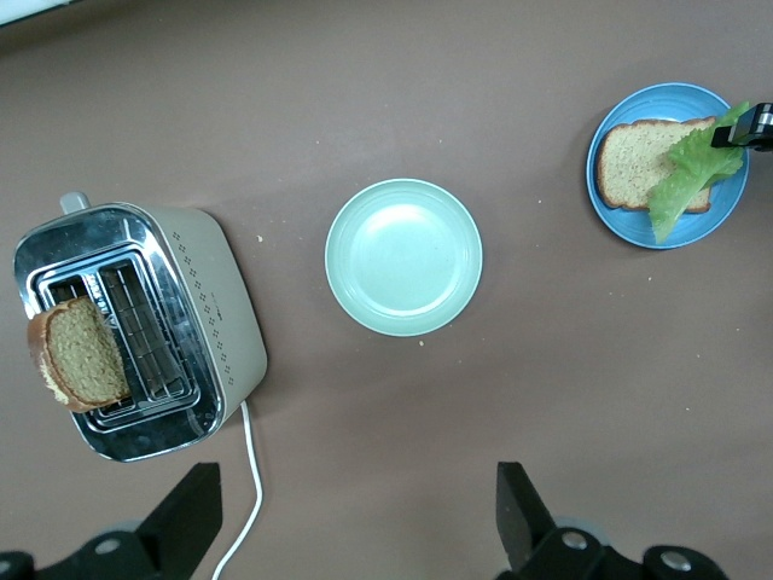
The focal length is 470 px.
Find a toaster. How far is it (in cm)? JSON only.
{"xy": [224, 326], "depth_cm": 50.5}
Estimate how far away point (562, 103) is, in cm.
58.3
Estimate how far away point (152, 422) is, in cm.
46.1
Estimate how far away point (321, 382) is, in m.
0.641
